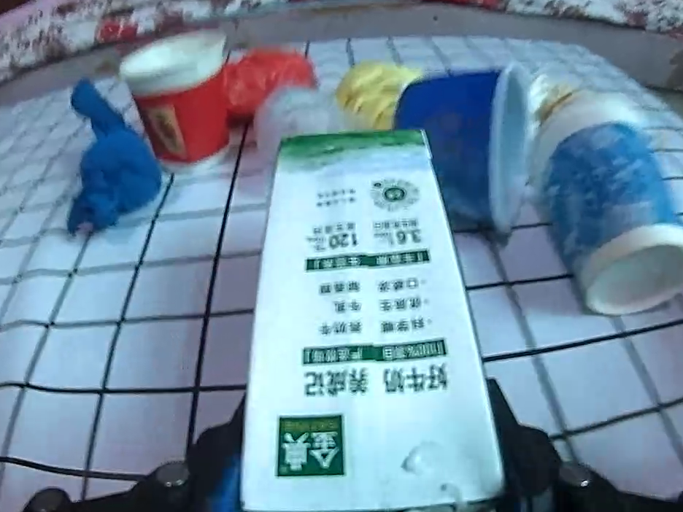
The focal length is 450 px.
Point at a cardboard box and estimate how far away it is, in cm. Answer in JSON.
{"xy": [367, 425], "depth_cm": 8.7}
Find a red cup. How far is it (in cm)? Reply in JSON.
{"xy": [172, 76], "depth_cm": 21.8}
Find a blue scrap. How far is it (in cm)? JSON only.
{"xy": [120, 172], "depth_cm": 21.9}
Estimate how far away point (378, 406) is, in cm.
9.0
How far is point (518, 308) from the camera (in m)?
0.188
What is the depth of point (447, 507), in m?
0.076
